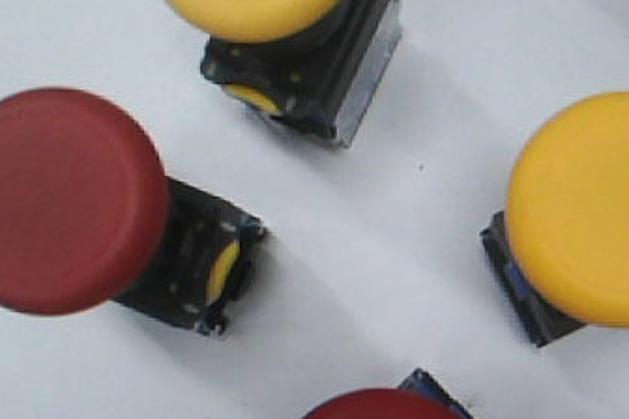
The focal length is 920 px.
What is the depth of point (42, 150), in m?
0.152
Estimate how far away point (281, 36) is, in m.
0.158
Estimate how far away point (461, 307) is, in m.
0.220
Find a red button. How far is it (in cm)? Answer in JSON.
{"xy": [53, 189], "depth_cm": 15.1}
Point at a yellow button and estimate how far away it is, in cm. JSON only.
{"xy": [628, 208], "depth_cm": 14.5}
